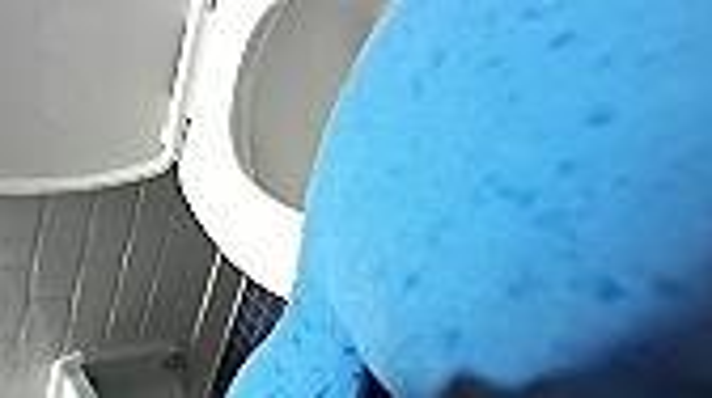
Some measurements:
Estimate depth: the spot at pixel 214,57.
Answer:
44.1cm
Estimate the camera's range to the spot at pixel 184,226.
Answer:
90.2cm
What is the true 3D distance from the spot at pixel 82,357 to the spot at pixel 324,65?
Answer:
88.6cm
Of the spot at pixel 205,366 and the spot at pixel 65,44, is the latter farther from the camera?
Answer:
nope
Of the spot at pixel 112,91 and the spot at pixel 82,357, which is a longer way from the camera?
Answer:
the spot at pixel 82,357
